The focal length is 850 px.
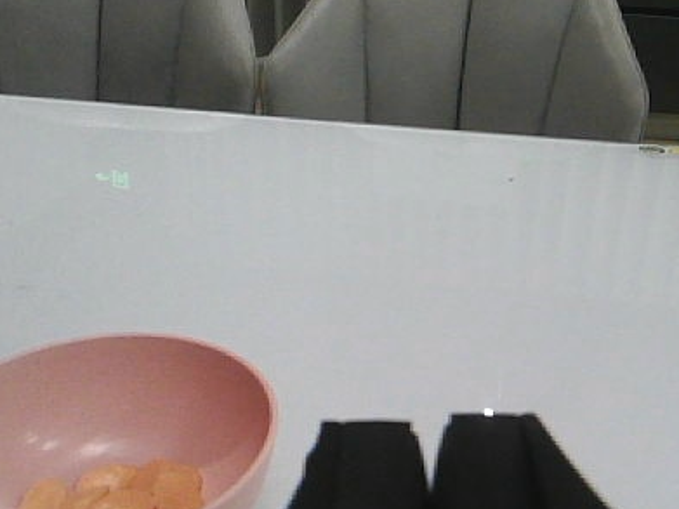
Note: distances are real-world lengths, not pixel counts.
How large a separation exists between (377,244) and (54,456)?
297 mm

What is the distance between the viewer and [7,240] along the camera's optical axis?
0.617m

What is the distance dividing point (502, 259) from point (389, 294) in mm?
98

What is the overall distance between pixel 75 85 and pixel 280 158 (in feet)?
1.854

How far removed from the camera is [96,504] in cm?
35.4

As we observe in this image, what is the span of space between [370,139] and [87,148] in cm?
25.9

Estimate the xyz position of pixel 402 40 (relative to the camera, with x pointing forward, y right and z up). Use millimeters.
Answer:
(1131, 83, 283)

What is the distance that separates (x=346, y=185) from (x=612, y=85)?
0.441 meters

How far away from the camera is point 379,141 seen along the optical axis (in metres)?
0.829

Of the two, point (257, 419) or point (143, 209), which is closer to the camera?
point (257, 419)

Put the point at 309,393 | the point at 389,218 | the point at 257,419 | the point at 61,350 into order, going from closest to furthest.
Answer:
1. the point at 257,419
2. the point at 61,350
3. the point at 309,393
4. the point at 389,218

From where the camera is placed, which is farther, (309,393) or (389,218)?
(389,218)

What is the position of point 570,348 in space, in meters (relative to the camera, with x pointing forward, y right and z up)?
(0.495, 0.136, -0.055)

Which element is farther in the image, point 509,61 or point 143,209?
point 509,61

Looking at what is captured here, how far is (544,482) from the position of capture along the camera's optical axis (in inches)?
3.91

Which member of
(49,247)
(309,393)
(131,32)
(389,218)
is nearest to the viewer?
(309,393)

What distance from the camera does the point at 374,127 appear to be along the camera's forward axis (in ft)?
2.849

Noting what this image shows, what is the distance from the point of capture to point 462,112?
3.766 feet

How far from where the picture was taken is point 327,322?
20.46 inches

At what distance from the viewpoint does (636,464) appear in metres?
0.400

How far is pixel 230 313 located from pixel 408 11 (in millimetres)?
716

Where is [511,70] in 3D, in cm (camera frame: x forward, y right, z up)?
(110.3, 22.4, 24.1)

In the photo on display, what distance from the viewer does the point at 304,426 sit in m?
0.426
